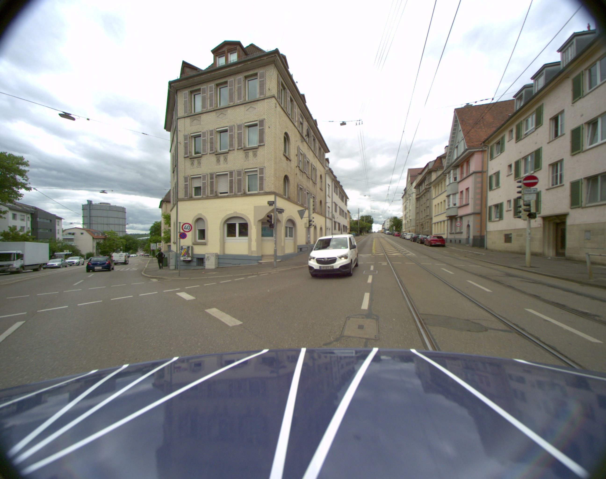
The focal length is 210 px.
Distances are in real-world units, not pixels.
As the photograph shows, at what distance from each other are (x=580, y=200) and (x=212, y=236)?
2154 cm

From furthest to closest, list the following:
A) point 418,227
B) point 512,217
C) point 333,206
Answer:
point 418,227 > point 333,206 > point 512,217

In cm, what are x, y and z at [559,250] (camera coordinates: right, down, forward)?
(1584, 56, 1320)

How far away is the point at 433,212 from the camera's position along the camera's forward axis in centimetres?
4257

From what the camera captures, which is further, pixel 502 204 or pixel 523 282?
pixel 502 204

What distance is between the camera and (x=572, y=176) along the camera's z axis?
11.9m

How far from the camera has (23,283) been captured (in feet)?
44.5

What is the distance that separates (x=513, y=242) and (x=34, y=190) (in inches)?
1533

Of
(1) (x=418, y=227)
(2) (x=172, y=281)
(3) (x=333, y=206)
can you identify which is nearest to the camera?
(2) (x=172, y=281)

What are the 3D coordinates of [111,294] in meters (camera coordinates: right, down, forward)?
(-7.64, 2.08, 8.44)

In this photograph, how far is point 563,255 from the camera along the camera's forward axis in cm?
1295

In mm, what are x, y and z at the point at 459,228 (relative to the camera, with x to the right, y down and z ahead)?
(20396, -1713, 28032)

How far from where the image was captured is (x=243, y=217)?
14173mm

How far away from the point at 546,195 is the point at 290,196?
16.8m

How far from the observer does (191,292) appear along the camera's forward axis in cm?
801

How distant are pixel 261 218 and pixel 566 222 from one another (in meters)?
17.9

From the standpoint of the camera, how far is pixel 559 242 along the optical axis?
1322 centimetres

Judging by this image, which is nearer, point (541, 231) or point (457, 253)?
point (541, 231)

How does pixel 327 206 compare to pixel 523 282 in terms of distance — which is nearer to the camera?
pixel 523 282

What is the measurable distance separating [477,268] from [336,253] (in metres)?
8.17

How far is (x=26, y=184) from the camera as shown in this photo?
20863 mm

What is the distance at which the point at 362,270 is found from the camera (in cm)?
1163

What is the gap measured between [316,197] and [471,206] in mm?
18032
